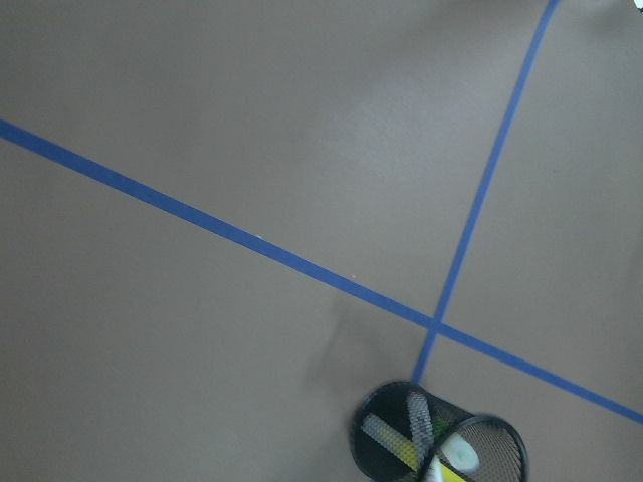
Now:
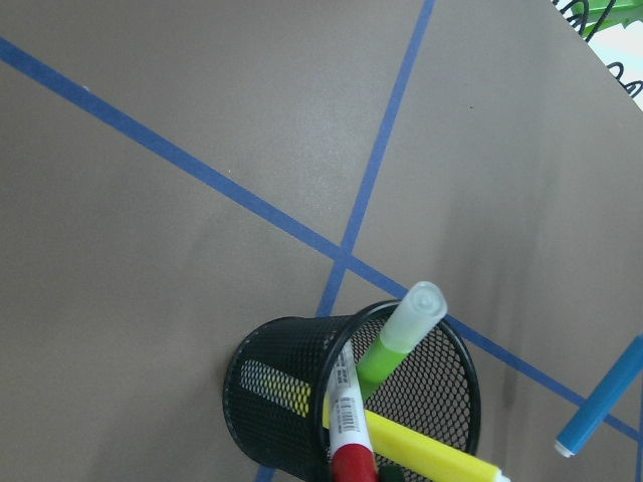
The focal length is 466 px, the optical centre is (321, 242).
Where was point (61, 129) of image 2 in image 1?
[245, 270]
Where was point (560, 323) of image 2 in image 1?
[617, 352]
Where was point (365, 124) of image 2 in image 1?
[457, 211]
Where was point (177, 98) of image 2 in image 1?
[316, 228]
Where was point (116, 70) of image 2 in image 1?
[275, 217]
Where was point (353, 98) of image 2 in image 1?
[448, 191]
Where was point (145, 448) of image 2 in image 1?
[304, 472]
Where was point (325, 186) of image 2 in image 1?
[422, 272]
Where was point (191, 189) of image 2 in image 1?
[327, 295]
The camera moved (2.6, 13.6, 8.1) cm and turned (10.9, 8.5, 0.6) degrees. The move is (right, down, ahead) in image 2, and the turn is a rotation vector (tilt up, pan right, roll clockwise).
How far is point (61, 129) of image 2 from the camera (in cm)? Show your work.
In image 1: (245, 270)
Lens distortion: small
Corrected for the turn = (245, 270) rotated by (-10.9, -8.5, -0.6) degrees = (169, 365)
Disparity in y = 365 − 129 = 236 px
Pixels from centre = 365 − 242 = 123 px
Depth = (focal length × move down − pixels from centre × move ahead) ÷ disparity = (466 × 13.6 − 123 × 8.1) ÷ 236 = (6337.6 − 996.3) ÷ 236 = 5341.3 ÷ 236 = 22.6 cm
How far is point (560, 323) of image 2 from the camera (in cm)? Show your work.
In image 1: (617, 352)
Lens distortion: small
Corrected for the turn = (617, 352) rotated by (-10.9, -8.5, -0.6) degrees = (544, 435)
Disparity in y = 435 − 323 = 112 px
Pixels from centre = 435 − 242 = 193 px
Depth = (focal length × move down − pixels from centre × move ahead) ÷ disparity = (466 × 13.6 − 193 × 8.1) ÷ 112 = (6337.6 − 1563.3) ÷ 112 = 4774.3 ÷ 112 = 42.6 cm
